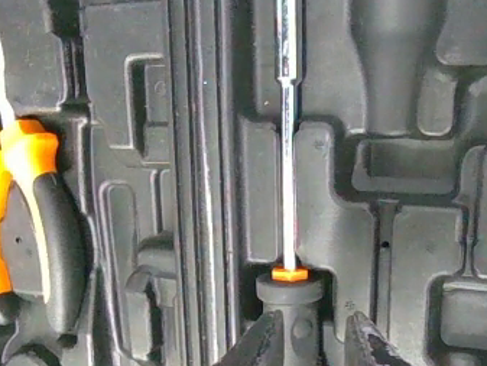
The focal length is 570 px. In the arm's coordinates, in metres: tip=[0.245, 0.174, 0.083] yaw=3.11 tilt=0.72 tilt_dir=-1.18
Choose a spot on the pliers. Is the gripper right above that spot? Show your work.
Pliers: at (7, 148)
Where the gripper would land: (367, 272)
Error right in the image ≈ -0.154 m
Error up in the image ≈ 0.042 m
Image right, in the arm's axes = (cos(yaw), sin(yaw)) = (cos(3.11), sin(3.11)) = (-1.000, 0.032)
Image up, in the arm's axes = (-sin(yaw), cos(yaw)) = (-0.032, -1.000)
Move = error right × image right + error up × image up = -0.154 × (-1.000, 0.032) + 0.042 × (-0.032, -1.000) = (0.153, -0.047) m
Target = tip + move = (0.245, 0.174) + (0.153, -0.047) = (0.398, 0.127) m
Length of the move = √(0.153² + (-0.047)²) = 0.160 m
Lined up (within 0.02 m)? 0.160 ≥ 0.02, so no
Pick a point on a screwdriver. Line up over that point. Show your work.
Screwdriver: at (292, 292)
Where the gripper would land: (367, 272)
Error right in the image ≈ -0.026 m
Error up in the image ≈ -0.008 m
Image right, in the arm's axes = (cos(yaw), sin(yaw)) = (cos(3.11), sin(3.11)) = (-1.000, 0.032)
Image up, in the arm's axes = (-sin(yaw), cos(yaw)) = (-0.032, -1.000)
Move = error right × image right + error up × image up = -0.026 × (-1.000, 0.032) + (-0.008) × (-0.032, -1.000) = (0.026, 0.007) m
Target = tip + move = (0.245, 0.174) + (0.026, 0.007) = (0.271, 0.181) m
Length of the move = √(0.026² + 0.007²) = 0.027 m
Already lined up (within 0.02 m)? 0.027 ≥ 0.02, so no
